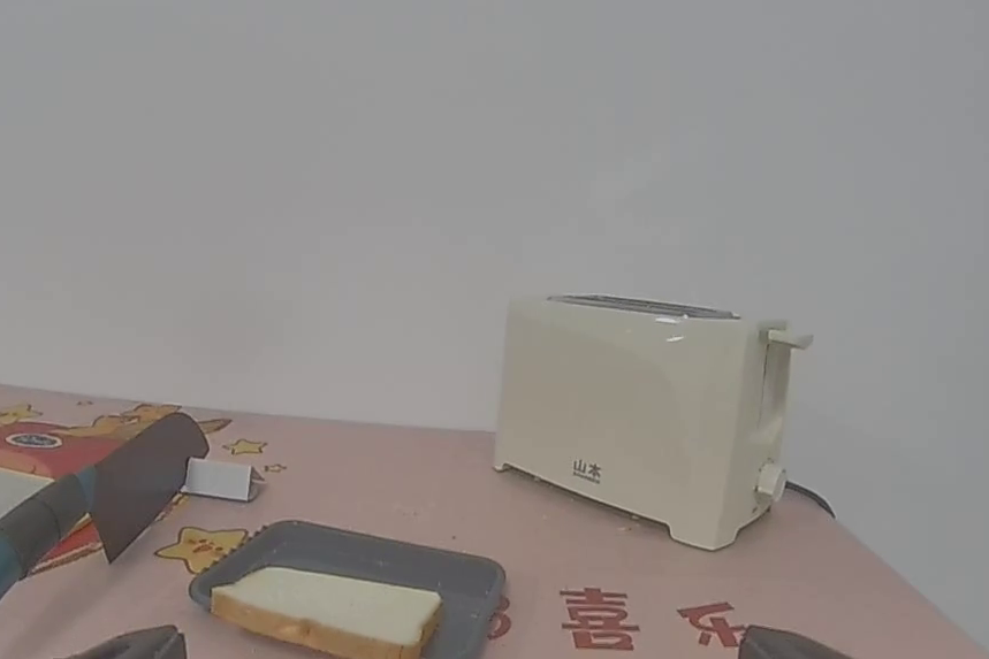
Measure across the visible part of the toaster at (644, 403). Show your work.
Real size ≈ 15.7 cm
Edge pixels: (626, 511), (663, 302)
Apparent size = √((663 − 626)² + (511 − 302)²) = 212 px
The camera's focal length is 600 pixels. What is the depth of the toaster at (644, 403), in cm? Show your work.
Depth = focal length × real size ÷ apparent size = 600 × 15.7 ÷ 212 = 44.4 cm
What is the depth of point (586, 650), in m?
0.284
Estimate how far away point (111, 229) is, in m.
0.648
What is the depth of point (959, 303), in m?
0.595
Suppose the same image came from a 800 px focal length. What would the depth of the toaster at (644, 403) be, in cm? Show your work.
Depth = focal length × real size ÷ apparent size = 800 × 15.7 ÷ 212 = 59.2 cm
